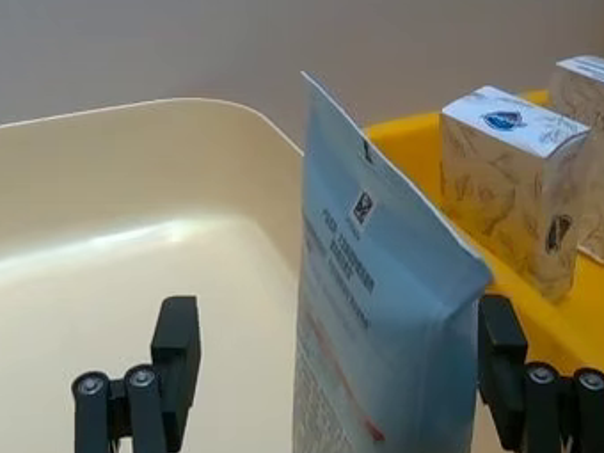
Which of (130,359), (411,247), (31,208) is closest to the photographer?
(411,247)

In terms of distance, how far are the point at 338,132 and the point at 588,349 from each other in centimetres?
13.4

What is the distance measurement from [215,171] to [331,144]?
0.259 meters

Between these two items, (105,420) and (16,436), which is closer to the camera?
(105,420)

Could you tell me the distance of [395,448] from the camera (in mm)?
157

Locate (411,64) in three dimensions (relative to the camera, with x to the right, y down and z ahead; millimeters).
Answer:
(72, -107, 455)

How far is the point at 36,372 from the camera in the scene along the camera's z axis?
0.328 m

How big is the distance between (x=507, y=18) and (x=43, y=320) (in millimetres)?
348

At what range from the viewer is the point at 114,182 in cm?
39.6

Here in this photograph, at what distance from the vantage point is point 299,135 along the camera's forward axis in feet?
1.469

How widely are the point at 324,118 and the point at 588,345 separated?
136 millimetres

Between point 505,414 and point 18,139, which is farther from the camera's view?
point 18,139

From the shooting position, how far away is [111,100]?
0.384 m

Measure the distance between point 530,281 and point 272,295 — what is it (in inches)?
5.14

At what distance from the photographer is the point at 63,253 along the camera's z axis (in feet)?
1.295

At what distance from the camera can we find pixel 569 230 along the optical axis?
1.071ft

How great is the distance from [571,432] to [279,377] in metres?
0.184

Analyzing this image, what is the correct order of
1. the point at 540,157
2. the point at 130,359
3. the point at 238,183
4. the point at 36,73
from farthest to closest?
1. the point at 238,183
2. the point at 36,73
3. the point at 130,359
4. the point at 540,157

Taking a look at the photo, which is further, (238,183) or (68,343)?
(238,183)

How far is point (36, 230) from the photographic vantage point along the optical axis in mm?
391

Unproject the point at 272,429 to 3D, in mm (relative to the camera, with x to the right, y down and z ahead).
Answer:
(-12, 85, 300)

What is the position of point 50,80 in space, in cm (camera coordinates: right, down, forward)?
(-13.2, -7.7, 36.5)

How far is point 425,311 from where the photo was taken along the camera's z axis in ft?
0.462
